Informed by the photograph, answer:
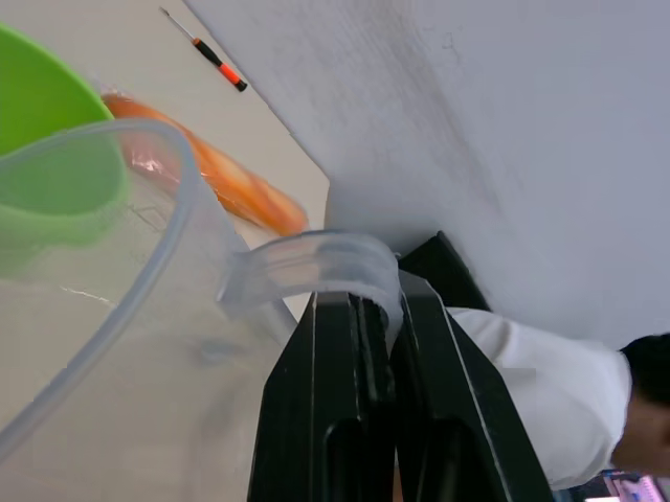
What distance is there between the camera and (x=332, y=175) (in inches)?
30.54

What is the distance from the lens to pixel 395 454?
2.58 inches

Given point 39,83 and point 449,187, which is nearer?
point 39,83

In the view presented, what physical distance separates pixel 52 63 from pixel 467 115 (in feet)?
1.972

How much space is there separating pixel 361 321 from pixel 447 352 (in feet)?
0.049

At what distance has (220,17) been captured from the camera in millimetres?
603

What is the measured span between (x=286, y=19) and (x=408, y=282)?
62.8 cm

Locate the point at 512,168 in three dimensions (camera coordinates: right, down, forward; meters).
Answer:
(0.313, -0.140, 0.719)

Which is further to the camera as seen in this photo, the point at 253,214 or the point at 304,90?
the point at 304,90

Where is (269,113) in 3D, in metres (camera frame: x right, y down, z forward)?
(-0.110, -0.231, 0.702)

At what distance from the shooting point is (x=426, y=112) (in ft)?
2.203

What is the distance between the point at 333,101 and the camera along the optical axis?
26.76 inches

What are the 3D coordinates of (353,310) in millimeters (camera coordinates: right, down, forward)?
(3, 11, 71)

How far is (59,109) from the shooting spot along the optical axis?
0.203 meters

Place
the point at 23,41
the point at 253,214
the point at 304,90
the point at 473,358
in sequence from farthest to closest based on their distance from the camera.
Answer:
the point at 304,90 → the point at 253,214 → the point at 23,41 → the point at 473,358

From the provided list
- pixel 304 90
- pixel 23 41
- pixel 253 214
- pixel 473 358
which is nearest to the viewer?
pixel 473 358

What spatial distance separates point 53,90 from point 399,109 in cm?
55.5

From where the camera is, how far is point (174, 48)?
0.529 metres

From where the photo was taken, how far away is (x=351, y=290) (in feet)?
0.243

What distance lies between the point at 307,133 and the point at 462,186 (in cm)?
30.0

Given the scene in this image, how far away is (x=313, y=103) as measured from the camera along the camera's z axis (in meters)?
0.685
